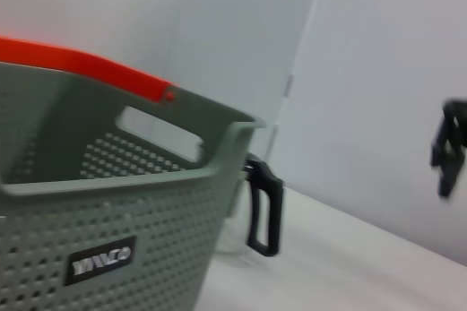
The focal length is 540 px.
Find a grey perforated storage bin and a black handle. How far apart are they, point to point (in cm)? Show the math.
Grey perforated storage bin: pixel (20, 175), depth ≈ 58.5 cm
Black handle: pixel (263, 179), depth ≈ 62.9 cm
Gap in the image plane ≈ 26.7 cm
Depth gap = 62.9 − 58.5 = 4.4 cm
Straight-line distance = √(gap in the image plane² + depth gap²) = √(26.7² + 4.4²) = 27.1 cm
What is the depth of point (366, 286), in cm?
68.8
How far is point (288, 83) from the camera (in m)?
1.045
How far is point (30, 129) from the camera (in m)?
0.575
